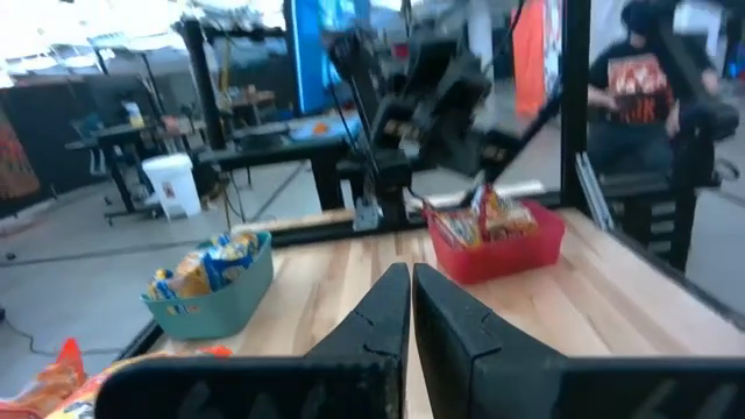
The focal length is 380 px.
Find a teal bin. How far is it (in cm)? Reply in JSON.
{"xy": [213, 315], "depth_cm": 50.6}
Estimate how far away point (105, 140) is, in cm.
390.3
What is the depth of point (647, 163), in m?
0.76
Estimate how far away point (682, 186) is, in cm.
72.4
